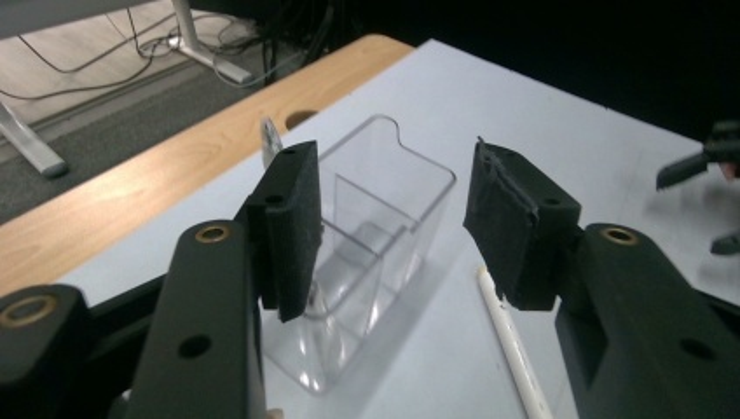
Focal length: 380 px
Query: Find the depth of the white stick at pixel <512, 344>.
Result: ~23.9 cm
Query: Find the depth of pixel <35, 154>.
Result: ~109.3 cm
Query: Find the depth of pixel <540, 133>.
Result: ~41.3 cm
Query: Find the depth of pixel <191, 88>.
Result: ~146.5 cm
Query: Find the depth of pixel <84, 175>.
Result: ~110.3 cm
Query: Find the depth of pixel <491, 320>.
Result: ~25.4 cm
